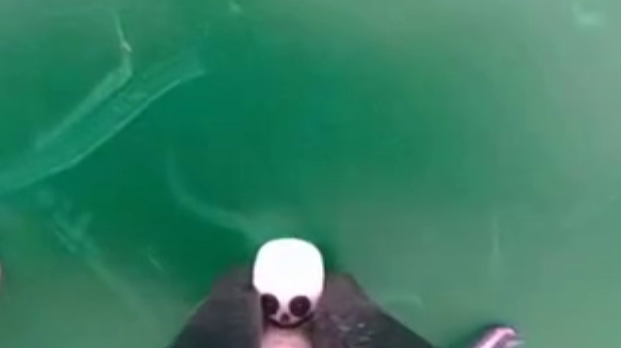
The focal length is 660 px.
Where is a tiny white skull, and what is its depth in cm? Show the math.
Location: (287, 263)
Endpoints: (288, 239), (288, 327)
Size in pixels = 327 - 239 = 88 px
Real size ≈ 1.4 cm
Distance from the camera = focal length × real size / size in pixels = 660 × 1.4 / 88 = 10.5 cm
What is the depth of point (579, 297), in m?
0.113
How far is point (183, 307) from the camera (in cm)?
10.5
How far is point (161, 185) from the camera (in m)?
0.096
